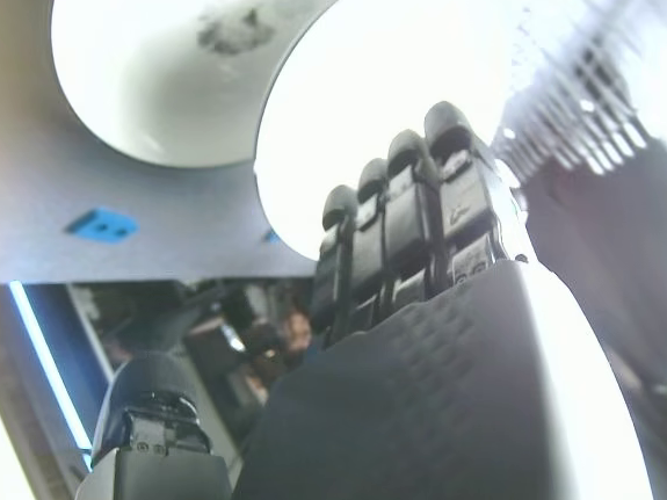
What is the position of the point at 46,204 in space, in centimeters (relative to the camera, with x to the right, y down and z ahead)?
(-18.0, -2.8, 24.9)

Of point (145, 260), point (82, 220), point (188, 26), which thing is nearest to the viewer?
point (188, 26)

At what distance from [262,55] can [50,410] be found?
18.84 inches

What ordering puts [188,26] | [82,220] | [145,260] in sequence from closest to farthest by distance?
[188,26] → [82,220] → [145,260]

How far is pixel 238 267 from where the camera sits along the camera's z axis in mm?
570

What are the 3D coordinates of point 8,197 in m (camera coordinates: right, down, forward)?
(-0.187, -0.030, 0.227)

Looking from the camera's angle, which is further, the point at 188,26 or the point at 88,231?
the point at 88,231

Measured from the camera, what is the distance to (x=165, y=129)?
0.738 ft

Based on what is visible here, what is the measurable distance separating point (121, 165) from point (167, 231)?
0.12m

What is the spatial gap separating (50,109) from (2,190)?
65mm

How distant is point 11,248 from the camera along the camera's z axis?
0.876 feet

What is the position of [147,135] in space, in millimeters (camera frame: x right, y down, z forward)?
(-99, -61, 212)

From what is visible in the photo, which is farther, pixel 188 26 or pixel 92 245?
pixel 92 245

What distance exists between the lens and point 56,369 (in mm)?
487

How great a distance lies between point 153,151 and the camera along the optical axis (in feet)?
0.71

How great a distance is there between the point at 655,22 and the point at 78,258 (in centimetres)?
61.1

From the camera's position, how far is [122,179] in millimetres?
266

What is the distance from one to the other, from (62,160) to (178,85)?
7.9 centimetres

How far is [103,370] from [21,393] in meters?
0.11

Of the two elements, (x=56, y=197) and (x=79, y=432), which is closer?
(x=56, y=197)

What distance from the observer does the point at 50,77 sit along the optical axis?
179 millimetres

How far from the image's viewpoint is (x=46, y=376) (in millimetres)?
473

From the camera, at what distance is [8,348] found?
458mm
